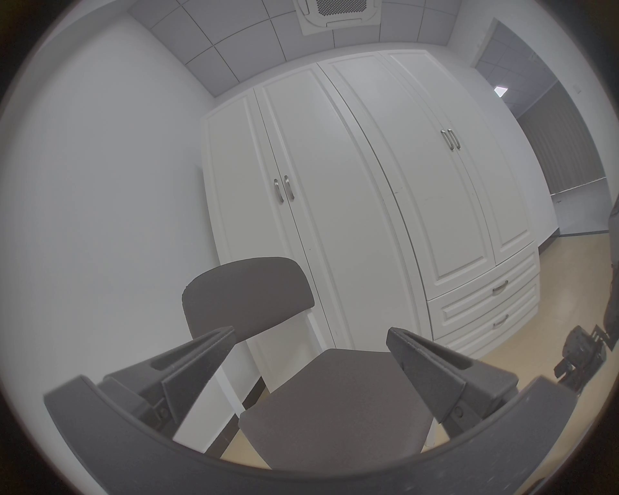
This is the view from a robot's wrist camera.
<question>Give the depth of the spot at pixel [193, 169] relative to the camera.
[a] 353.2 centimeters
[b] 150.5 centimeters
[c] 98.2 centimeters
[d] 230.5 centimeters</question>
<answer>c</answer>
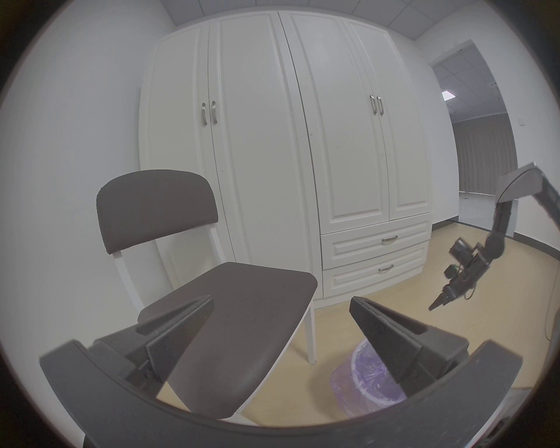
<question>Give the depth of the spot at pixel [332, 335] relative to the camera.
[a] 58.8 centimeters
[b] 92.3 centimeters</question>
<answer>a</answer>
